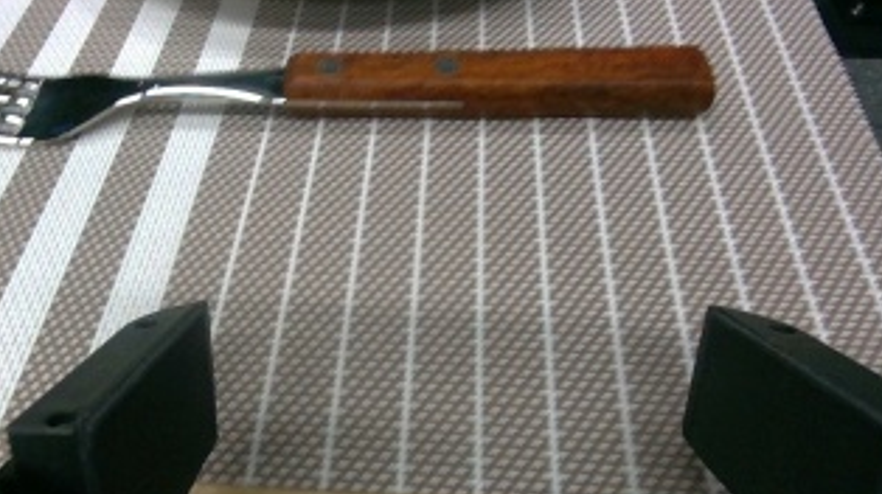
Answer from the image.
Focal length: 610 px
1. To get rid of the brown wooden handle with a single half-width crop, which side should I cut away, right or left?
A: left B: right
B
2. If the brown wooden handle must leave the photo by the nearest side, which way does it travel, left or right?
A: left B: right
B
